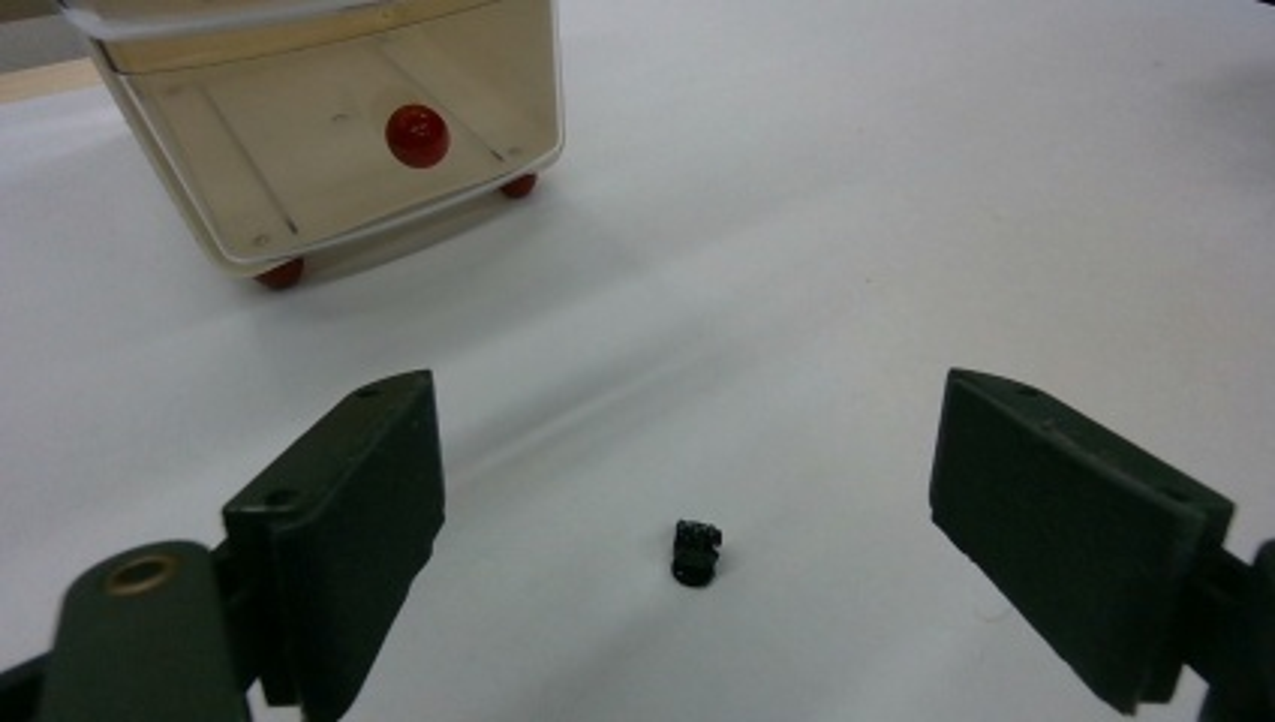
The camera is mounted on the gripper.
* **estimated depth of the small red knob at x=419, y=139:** 0.18 metres
